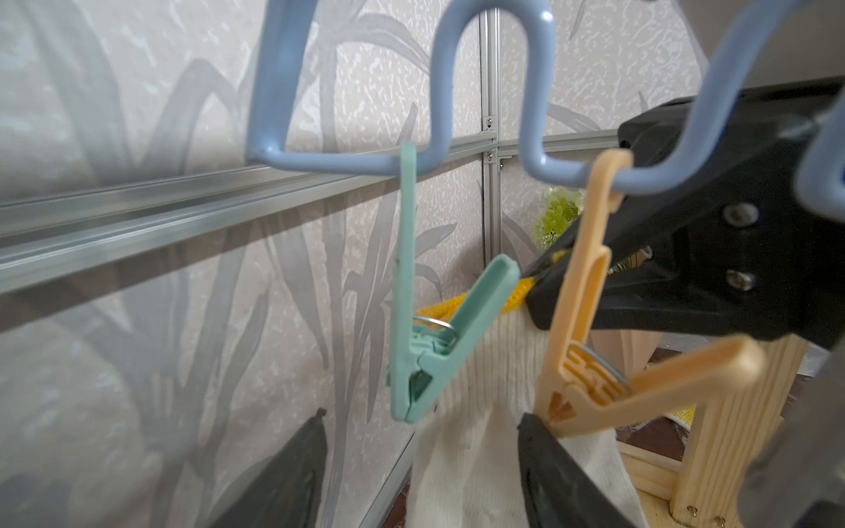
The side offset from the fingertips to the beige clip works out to 4.4 centimetres right.
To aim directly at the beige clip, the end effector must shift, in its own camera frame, up.
